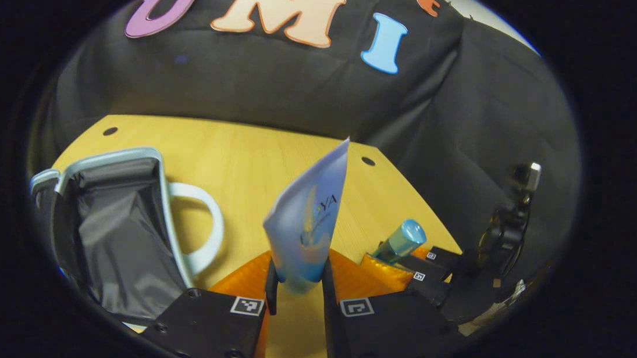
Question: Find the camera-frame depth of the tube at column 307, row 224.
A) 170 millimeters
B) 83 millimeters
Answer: B

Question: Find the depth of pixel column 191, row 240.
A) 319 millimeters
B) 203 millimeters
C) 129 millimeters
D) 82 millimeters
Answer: B

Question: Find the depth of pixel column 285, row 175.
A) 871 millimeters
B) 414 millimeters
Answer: B

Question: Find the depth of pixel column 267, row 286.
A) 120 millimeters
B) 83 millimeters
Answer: B

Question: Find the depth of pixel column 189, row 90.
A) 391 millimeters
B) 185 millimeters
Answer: A

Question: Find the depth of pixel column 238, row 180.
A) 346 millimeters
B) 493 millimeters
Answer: A

